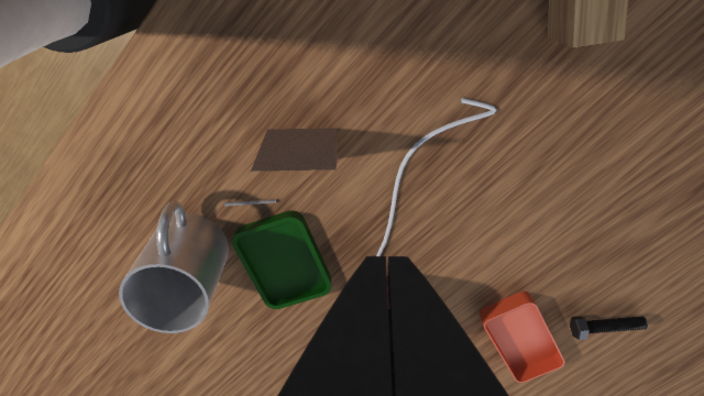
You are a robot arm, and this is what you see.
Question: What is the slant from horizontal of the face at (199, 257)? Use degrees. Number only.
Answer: 90

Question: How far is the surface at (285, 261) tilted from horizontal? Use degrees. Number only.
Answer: 0

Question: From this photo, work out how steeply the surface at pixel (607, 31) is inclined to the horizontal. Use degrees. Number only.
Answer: 0

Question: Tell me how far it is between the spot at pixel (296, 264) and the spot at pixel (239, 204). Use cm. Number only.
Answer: 9

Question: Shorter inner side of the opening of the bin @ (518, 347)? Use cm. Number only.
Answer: 6

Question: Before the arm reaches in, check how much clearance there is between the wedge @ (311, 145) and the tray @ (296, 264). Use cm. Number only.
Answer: 6

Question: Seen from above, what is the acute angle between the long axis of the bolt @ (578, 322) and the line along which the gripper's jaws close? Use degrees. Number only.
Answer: 5

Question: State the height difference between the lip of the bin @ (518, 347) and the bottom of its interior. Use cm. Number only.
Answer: 2

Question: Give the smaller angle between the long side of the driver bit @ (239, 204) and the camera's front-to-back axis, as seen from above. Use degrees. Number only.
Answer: 89

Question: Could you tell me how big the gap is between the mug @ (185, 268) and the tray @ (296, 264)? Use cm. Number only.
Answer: 1

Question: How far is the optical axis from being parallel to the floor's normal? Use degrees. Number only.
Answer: 28

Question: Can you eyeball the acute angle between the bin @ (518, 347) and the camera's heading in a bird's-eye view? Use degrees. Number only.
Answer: 27

